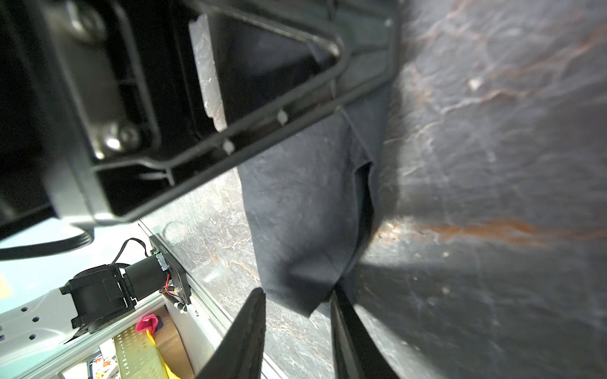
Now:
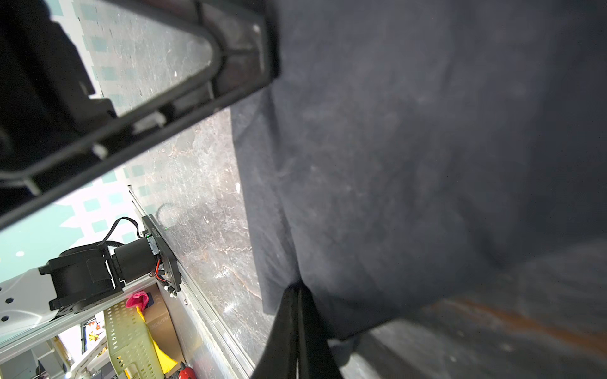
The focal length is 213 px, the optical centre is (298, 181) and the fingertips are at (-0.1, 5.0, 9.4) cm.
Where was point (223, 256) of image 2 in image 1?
[230, 252]
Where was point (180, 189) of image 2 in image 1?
[187, 199]
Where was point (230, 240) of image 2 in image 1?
[237, 233]
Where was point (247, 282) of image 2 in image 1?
[254, 271]
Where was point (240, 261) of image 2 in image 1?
[246, 251]
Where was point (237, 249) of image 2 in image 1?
[243, 240]
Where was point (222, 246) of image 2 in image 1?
[229, 242]
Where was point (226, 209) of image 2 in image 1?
[231, 205]
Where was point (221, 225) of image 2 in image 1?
[227, 222]
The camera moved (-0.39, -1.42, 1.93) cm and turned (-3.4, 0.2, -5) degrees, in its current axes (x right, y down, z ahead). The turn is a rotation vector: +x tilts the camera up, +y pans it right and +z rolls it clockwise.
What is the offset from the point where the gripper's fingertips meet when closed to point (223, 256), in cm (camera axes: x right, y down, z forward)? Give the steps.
Same point in image 1: (230, 252)
Lens distortion: small
With the camera's turn undone = (230, 252) rotated by (3.4, -0.2, 5) degrees = (225, 232)
Disparity in y = 232 - 256 = -24 px
Pixels from centre = 232 - 181 = 51 px
Depth = (focal length * move down - pixels from centre * move ahead) / disparity = (213 * (-1.42) - 51 * 1.93) / (-24) = (-302.46 - 98.43) / (-24) = -400.89 / (-24) = 16.7 cm
Right of the camera ≈ -5.9 cm
Down from the camera ≈ 5.5 cm
Offset = (right, down, depth) - fingertips = (-5.9, 5.5, 16.7) - (-0.1, 5.0, 9.4) = (-5.8, 0.5, 7.3) cm
Between the fingers? no
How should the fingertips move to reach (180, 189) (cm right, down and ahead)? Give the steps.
Same point in image 1: (187, 199)
Lens distortion: small, but non-square pixels can throw off triangulation
Estimated depth ≈ 20.8 cm
Right of the camera = (x - centre x) * depth / focal length = (180 - 298) * 20.8 / 213 = -11.5 cm
Down from the camera = (y - centre y) * depth / focal length = (189 - 181) * 20.8 / 213 = 0.8 cm
Offset = (right, down, depth) - fingertips = (-11.5, 0.8, 20.8) - (-0.1, 5.0, 9.4) = (-11.4, -4.2, 11.4) cm
Between the fingers? no
